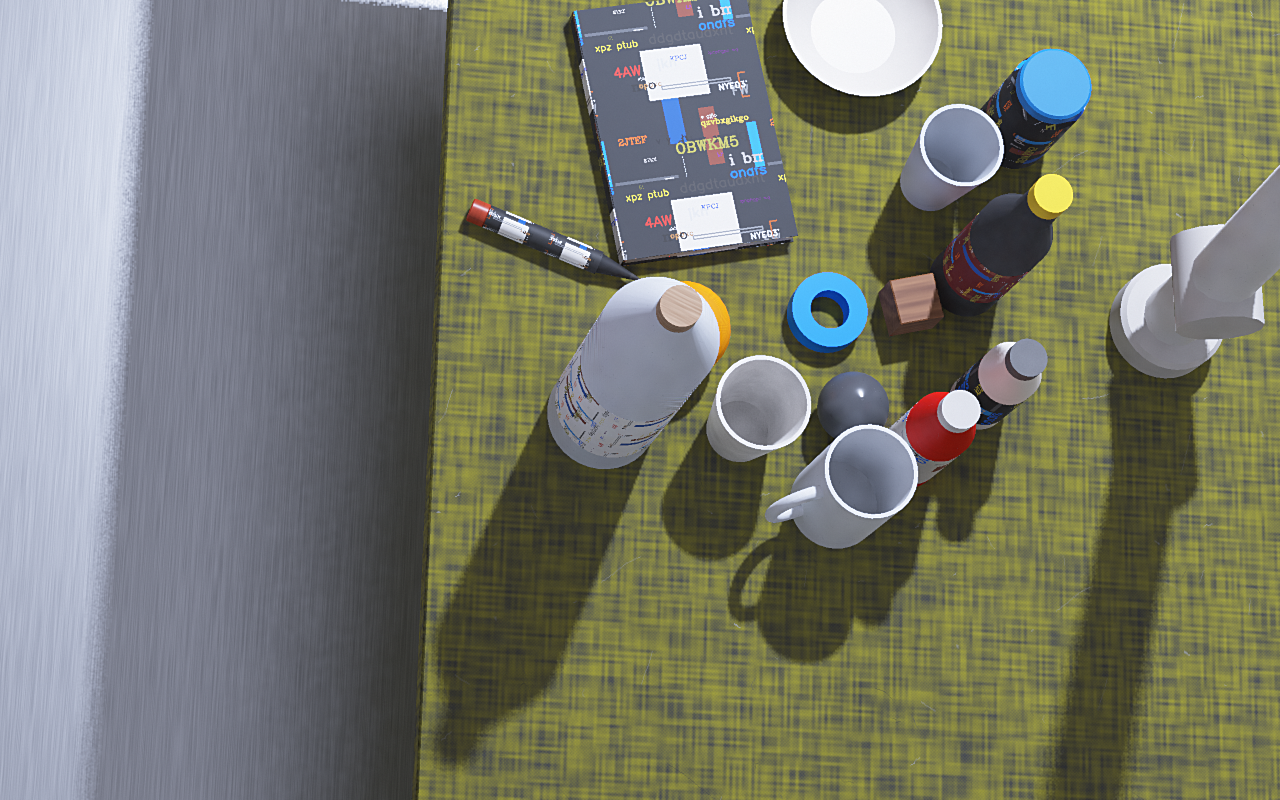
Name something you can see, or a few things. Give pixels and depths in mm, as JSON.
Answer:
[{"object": "block", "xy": [911, 304], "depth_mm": 2480}, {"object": "marker", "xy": [545, 240], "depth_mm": 2455}]

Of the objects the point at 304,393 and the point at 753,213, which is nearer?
the point at 753,213

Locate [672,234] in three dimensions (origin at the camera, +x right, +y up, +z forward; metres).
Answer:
(0.026, 0.131, 2.478)

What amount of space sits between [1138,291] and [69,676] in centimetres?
111.8

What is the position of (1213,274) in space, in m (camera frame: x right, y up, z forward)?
(0.434, 0.095, 2.364)

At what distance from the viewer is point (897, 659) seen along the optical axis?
96.21 inches

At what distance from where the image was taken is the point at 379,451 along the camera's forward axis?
3.11m

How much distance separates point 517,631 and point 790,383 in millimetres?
284

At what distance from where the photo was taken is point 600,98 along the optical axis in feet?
8.19

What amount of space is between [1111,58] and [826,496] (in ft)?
1.65

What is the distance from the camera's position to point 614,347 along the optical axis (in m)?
2.21

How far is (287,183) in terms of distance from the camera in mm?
3156

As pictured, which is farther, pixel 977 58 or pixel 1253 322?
pixel 977 58

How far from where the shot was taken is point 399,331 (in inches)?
123.62

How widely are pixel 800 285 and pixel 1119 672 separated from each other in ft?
1.30

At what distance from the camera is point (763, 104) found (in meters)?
2.52

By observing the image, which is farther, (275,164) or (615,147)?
(275,164)

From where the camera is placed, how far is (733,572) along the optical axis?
2436mm
